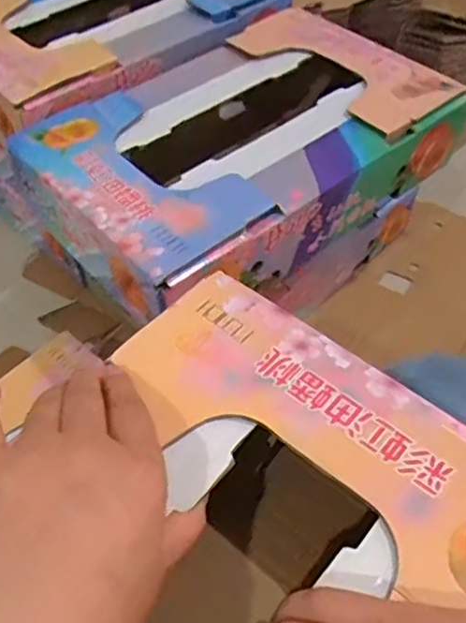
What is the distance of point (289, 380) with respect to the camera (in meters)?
0.33

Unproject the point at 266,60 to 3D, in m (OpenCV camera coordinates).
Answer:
(0.036, -0.270, 0.658)

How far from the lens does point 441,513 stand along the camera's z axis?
28.1cm

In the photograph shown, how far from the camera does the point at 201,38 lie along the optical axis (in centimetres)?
70.9

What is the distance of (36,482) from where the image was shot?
0.23 metres

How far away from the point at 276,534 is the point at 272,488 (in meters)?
0.03

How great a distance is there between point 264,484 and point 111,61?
0.50 metres

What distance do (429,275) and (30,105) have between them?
0.56 meters

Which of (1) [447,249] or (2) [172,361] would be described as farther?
(1) [447,249]

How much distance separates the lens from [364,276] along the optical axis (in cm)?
85.0

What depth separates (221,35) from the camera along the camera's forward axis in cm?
71.3

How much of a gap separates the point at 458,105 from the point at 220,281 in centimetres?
37.6

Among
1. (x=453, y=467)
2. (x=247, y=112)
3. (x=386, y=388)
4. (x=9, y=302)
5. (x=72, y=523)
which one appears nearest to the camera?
(x=72, y=523)

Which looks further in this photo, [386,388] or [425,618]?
[386,388]

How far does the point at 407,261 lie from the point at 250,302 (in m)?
0.56

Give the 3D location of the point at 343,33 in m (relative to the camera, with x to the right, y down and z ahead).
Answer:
(0.124, -0.310, 0.683)

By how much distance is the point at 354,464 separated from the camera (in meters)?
0.30

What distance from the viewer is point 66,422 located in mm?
260

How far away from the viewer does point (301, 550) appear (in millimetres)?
357

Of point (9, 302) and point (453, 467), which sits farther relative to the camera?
point (9, 302)

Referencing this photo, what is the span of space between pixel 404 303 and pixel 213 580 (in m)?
0.58

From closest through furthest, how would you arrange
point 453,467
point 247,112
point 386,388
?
point 453,467 < point 386,388 < point 247,112

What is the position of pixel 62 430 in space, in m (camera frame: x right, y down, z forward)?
(-0.072, 0.050, 0.254)
